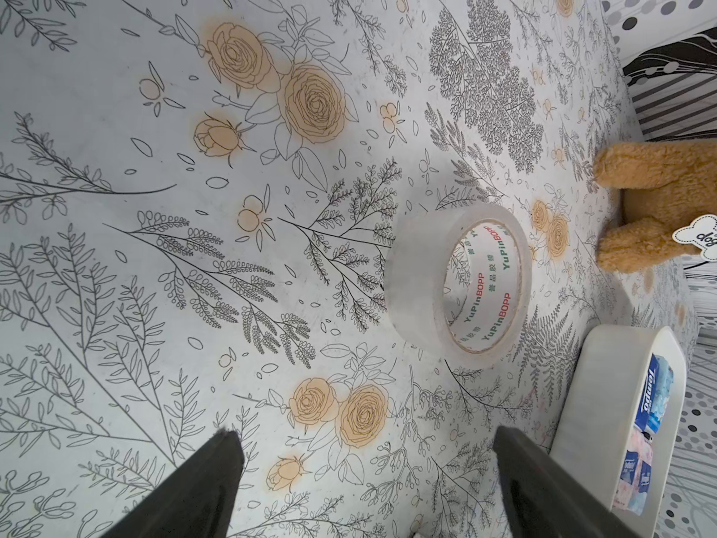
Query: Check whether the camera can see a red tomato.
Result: No
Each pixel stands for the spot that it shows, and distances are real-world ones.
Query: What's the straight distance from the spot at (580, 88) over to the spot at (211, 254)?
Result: 15.5 inches
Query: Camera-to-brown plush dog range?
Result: 11.7 inches
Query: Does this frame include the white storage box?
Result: Yes
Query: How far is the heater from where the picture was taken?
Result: The camera can't see the heater from here.
